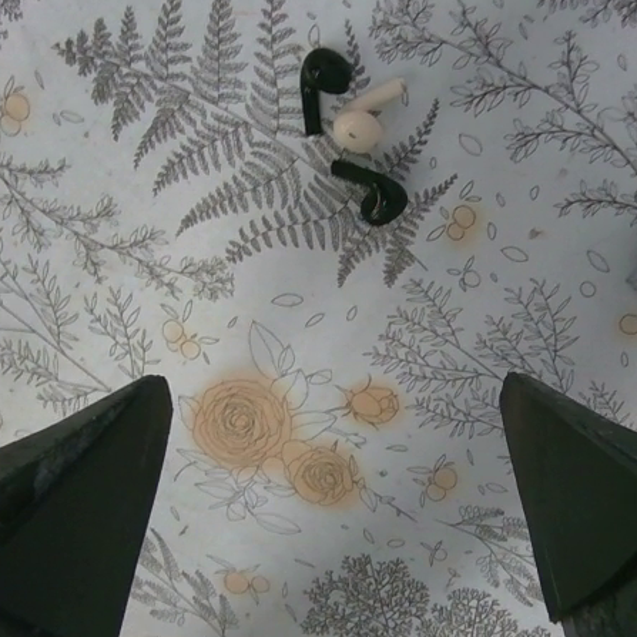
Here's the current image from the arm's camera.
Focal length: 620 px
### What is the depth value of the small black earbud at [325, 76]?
218mm

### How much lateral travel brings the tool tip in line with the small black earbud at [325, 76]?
left 4mm

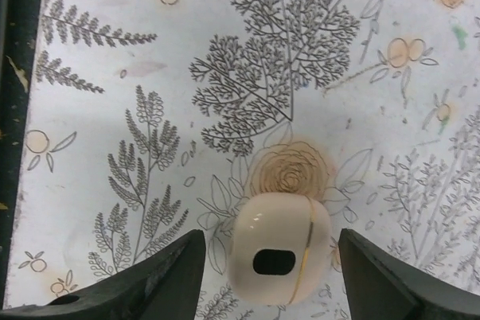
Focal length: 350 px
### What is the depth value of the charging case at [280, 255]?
148mm

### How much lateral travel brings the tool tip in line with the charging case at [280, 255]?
right 4mm

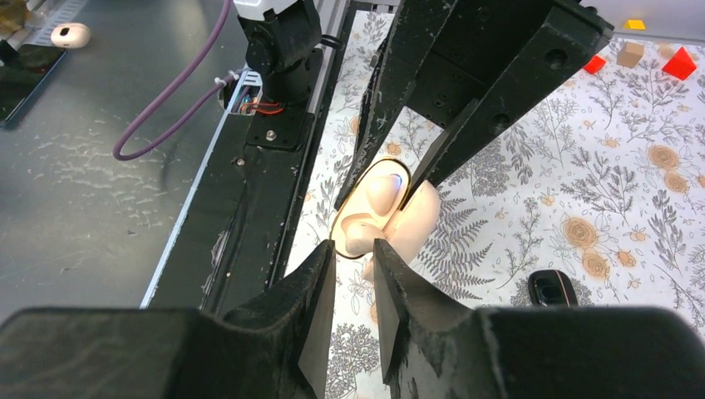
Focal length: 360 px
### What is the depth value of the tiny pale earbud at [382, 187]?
158mm

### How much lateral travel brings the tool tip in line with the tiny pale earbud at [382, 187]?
right 13mm

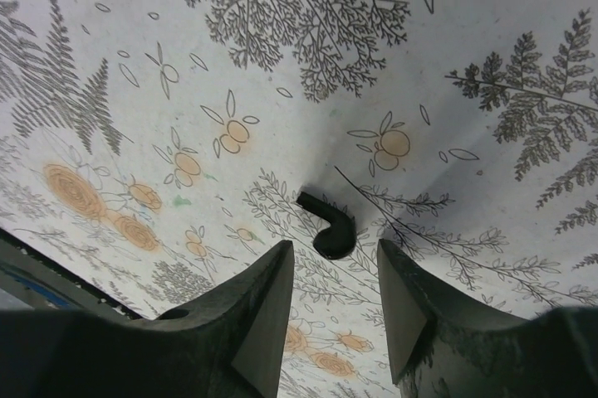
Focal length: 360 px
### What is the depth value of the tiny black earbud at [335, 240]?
145mm

